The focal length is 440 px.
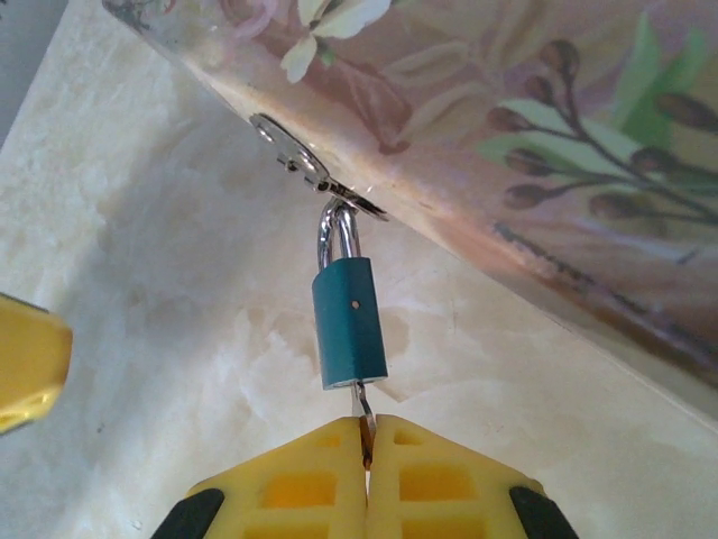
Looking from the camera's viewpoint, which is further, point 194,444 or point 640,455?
point 194,444

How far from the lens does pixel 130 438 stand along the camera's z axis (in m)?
0.20

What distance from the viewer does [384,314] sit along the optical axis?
0.15m

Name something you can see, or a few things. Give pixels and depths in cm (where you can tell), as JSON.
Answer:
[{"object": "pink tin", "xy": [505, 135]}, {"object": "teal padlock", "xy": [348, 320], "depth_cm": 9.2}, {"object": "key", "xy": [365, 432], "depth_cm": 8.3}]

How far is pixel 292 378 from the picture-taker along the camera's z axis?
163 mm

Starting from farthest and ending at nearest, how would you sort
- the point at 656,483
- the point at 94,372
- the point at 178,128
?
the point at 178,128 → the point at 94,372 → the point at 656,483

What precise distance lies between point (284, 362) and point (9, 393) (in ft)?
0.27

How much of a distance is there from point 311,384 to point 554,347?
8.2 centimetres

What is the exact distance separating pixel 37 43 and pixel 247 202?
0.53 m

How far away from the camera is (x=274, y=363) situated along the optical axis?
0.17 m

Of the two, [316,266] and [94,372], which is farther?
[94,372]

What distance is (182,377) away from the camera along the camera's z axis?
197 mm

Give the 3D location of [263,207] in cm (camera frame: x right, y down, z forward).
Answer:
(-4.4, -3.0, 20.1)

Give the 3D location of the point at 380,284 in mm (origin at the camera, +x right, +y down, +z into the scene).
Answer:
(8, 4, 154)

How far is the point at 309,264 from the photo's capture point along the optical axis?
17.5cm

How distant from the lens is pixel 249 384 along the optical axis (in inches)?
6.83

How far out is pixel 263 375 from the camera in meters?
0.17

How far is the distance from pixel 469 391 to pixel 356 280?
5.5 centimetres
